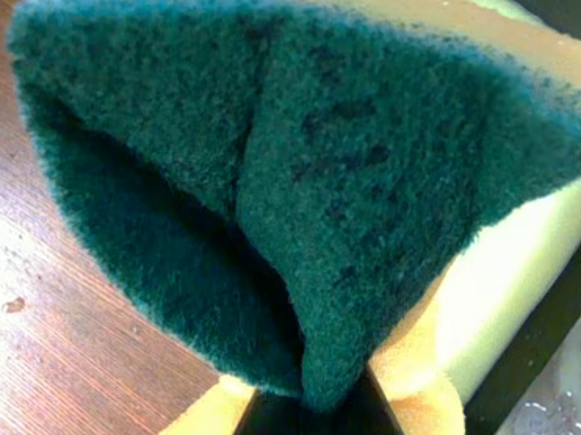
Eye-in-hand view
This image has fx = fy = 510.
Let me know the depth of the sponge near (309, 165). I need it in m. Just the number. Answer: 0.061
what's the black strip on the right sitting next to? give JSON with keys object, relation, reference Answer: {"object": "black strip", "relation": "next to", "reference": "pale yellow-green object"}
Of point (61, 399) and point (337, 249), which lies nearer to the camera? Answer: point (337, 249)
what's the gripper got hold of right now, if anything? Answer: a green scouring sponge
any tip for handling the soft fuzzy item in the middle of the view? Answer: pinch firmly, it folds and squashes easily
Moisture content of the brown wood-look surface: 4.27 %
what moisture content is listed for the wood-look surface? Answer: 4.27 %
